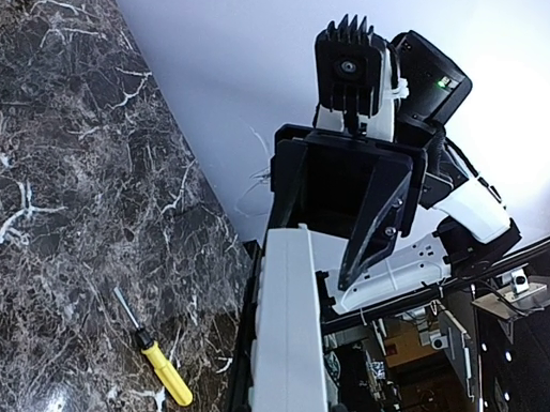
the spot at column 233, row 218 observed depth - 791 millimeters
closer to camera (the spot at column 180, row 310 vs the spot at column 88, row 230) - the spot at column 88, row 230
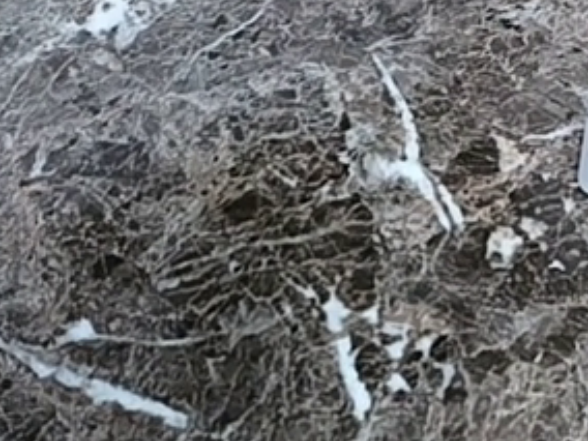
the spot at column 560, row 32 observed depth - 281 millimeters
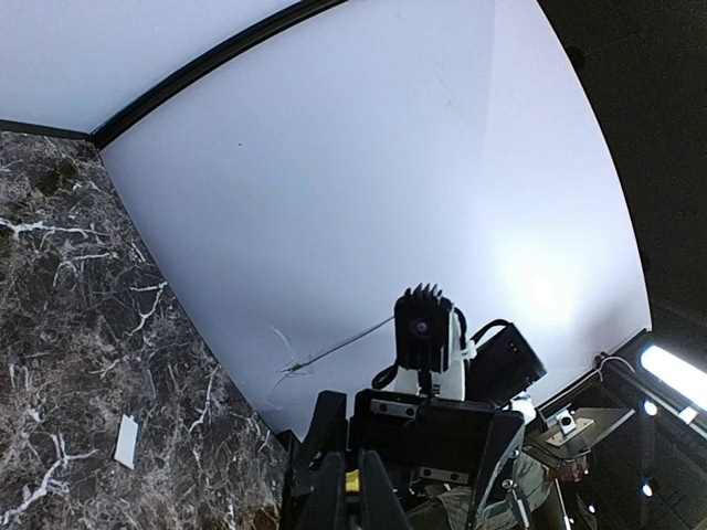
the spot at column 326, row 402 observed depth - 239 millimeters
